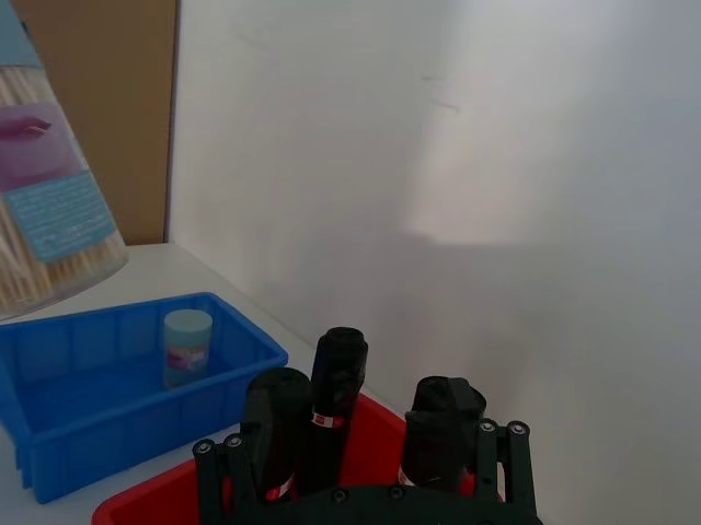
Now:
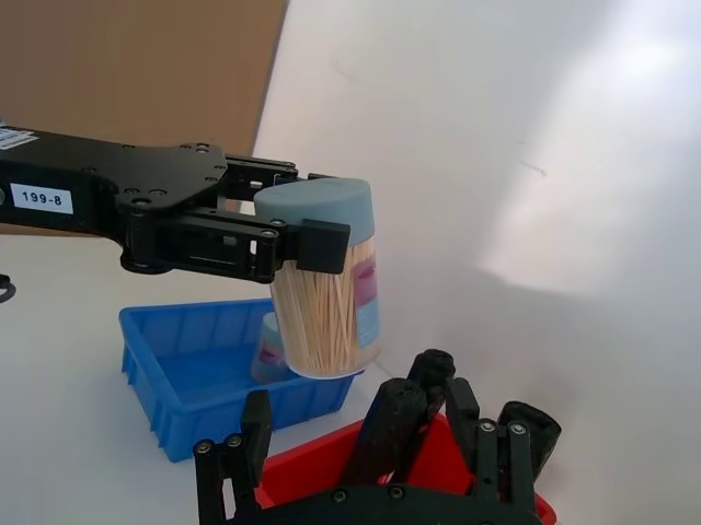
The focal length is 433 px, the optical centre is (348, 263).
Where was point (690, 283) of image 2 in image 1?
[625, 209]
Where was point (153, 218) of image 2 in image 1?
moved
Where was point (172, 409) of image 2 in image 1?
[20, 442]
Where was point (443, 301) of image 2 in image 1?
[373, 272]
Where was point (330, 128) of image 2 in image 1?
[239, 100]
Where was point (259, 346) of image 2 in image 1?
[165, 350]
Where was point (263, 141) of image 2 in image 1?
[179, 127]
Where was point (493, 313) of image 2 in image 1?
[425, 277]
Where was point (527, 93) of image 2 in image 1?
[427, 19]
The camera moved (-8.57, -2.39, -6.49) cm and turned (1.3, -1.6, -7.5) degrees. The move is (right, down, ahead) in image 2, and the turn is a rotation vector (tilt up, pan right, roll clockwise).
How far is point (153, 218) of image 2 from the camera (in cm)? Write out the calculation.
In image 1: it moved, so can't triangulate
Depth by eye ~ 14.3 cm
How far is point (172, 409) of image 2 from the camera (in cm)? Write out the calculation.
In image 1: (20, 442)
Lens distortion: small
With the camera's turn undone = (20, 442) rotated by (-1.3, 1.6, 7.5) degrees = (15, 406)
Parallax in x = 15 - 172 = -157 px
Pixels from centre = 15 - 348 = -333 px
Depth = (focal length * move right - pixels from centre * move ahead) / parallax = (433 * (-8.57) - (-333) * (-6.49)) / (-157) = (-3710.81 - 2161.17) / (-157) = -5871.98 / (-157) = 37.4 cm
